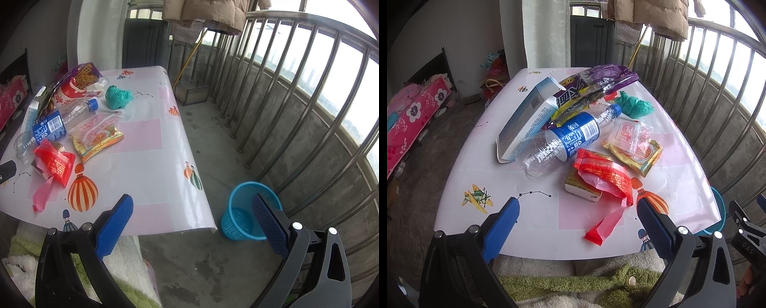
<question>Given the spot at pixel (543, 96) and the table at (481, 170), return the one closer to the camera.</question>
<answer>The spot at pixel (543, 96)</answer>
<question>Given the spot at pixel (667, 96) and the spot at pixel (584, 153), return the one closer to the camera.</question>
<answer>The spot at pixel (584, 153)</answer>
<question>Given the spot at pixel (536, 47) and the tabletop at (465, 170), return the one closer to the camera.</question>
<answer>The tabletop at (465, 170)</answer>
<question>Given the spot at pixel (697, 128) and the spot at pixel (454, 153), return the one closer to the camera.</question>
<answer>The spot at pixel (697, 128)</answer>
